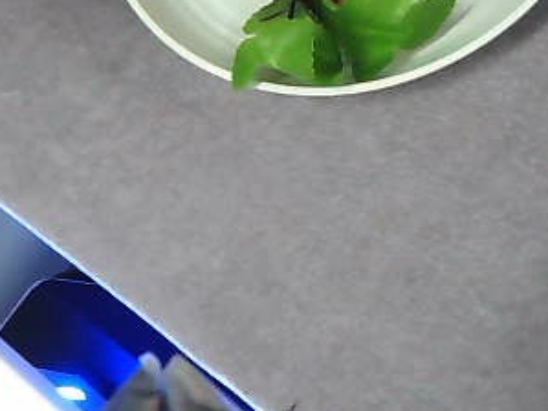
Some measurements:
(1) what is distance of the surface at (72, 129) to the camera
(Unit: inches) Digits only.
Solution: 14.1
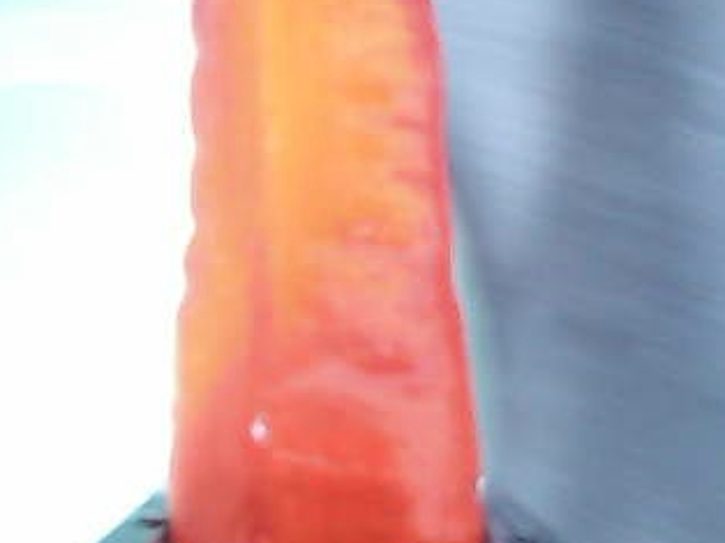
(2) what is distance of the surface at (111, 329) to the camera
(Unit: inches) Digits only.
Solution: 9.1
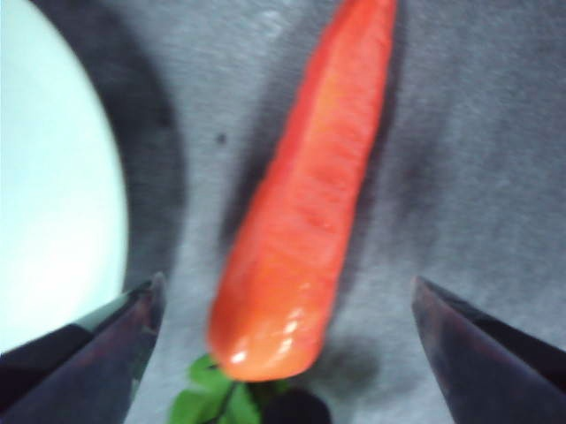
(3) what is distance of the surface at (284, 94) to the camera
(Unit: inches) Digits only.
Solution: 5.9
